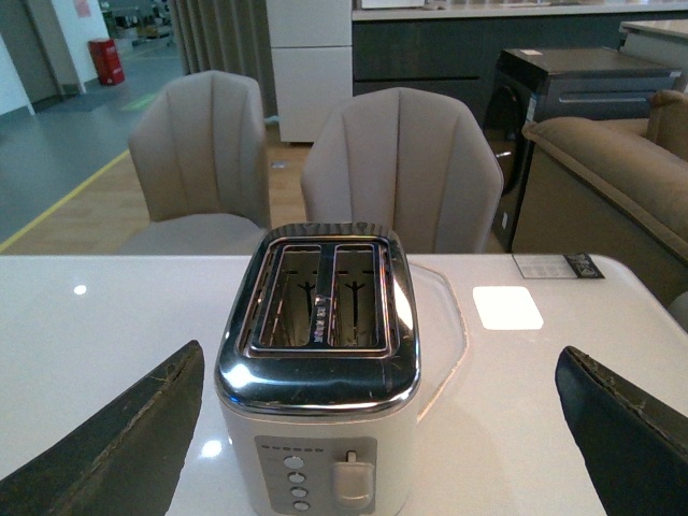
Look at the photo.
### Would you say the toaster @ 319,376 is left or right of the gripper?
left

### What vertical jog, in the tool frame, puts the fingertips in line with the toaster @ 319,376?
down: 0.139 m

